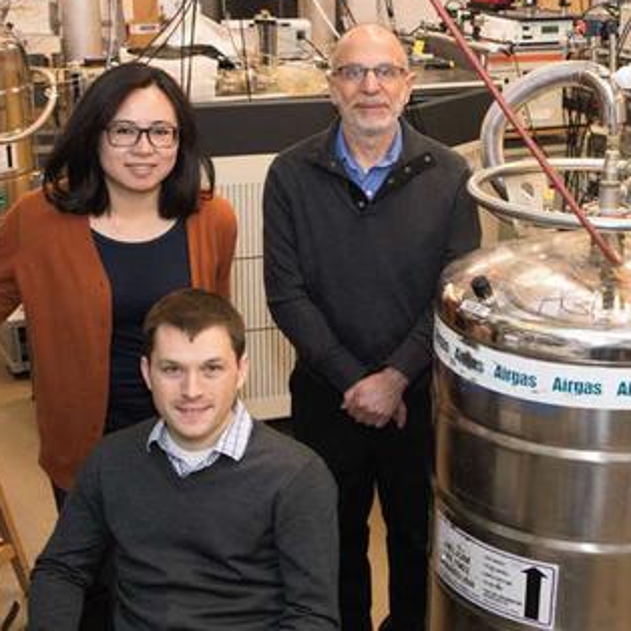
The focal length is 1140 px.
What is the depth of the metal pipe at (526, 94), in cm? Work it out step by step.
Opposite edges: (480, 140), (619, 105)
Physical size ≈ 19.0 cm
Apparent size = sqrt((619 - 480)^2 + (140 - 105)^2) = 143 px
Depth = focal length * physical size / apparent size = 1140 * 19.0 / 143 = 151.5 cm
